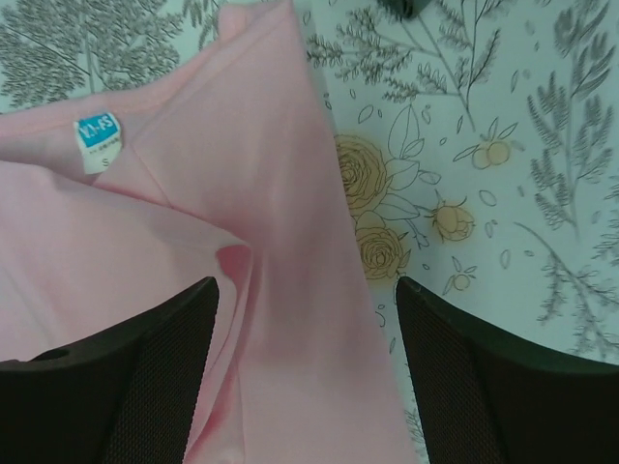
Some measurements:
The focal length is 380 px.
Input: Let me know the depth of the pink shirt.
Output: Roughly 18.2 cm.
